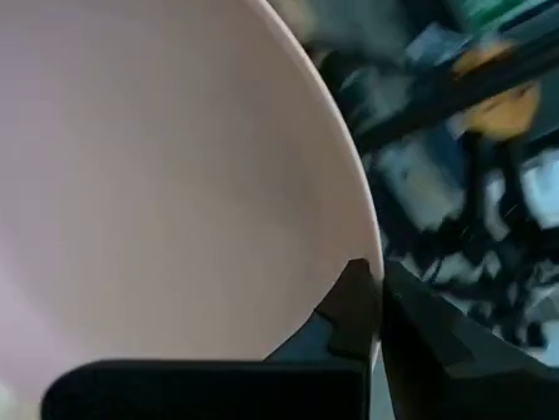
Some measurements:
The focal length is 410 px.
Q1. Locate a pink plate with one point.
A1. (108, 195)

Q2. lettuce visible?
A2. No

Q3. the surface at (122, 325) further than 13 cm from cam
A3. Yes

